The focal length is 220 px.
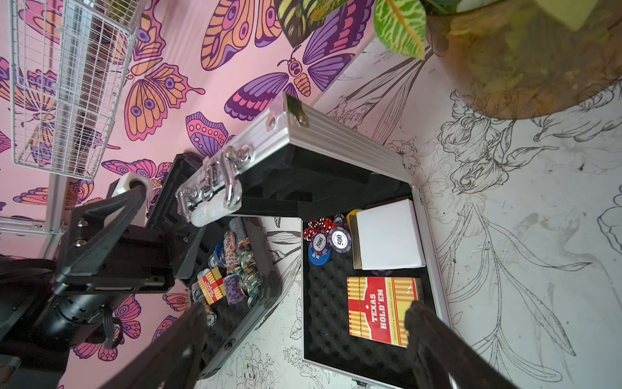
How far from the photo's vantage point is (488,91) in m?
0.217

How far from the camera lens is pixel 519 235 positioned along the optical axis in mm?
217

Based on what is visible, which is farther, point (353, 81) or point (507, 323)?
point (353, 81)

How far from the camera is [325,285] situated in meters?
0.346

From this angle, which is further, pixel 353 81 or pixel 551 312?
pixel 353 81

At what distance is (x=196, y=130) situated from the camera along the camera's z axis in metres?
0.546

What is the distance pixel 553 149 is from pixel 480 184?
64 mm

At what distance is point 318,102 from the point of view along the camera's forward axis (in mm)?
502

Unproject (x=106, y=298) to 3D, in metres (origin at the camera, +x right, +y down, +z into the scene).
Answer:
(-0.200, 0.101, 0.219)

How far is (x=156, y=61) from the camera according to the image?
16.41 inches

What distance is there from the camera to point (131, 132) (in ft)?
1.692

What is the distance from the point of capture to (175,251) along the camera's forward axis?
263 mm

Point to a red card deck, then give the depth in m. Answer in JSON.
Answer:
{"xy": [379, 310], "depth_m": 0.259}

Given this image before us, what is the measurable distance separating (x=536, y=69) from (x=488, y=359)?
247 mm

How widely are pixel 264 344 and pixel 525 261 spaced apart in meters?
0.436

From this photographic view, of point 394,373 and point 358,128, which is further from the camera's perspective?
point 358,128

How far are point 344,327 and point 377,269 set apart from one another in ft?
0.306

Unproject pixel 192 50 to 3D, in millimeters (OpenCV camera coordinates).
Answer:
(-214, -248, 415)
